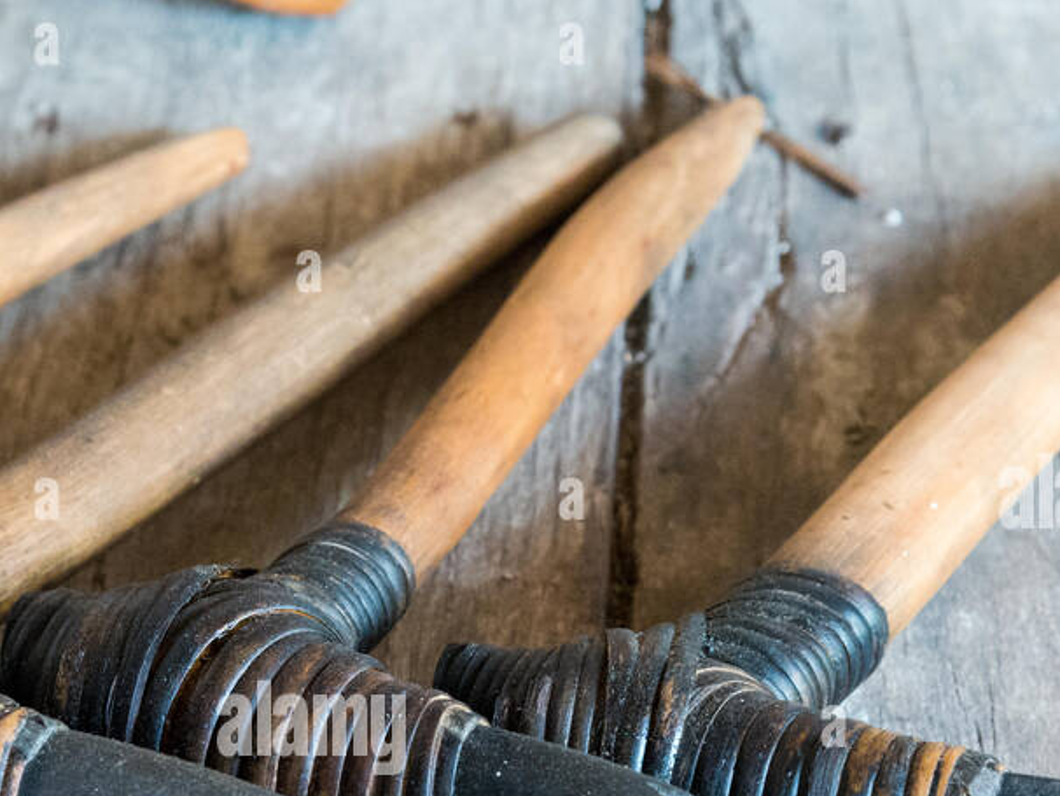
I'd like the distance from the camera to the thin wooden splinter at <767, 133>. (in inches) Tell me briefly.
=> It's roughly 51.5 inches from the lens.
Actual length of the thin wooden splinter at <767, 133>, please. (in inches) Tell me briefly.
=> It measures roughly 4.0 inches.
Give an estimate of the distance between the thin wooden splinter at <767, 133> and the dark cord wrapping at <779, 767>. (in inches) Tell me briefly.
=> Best guess: 19.3 inches.
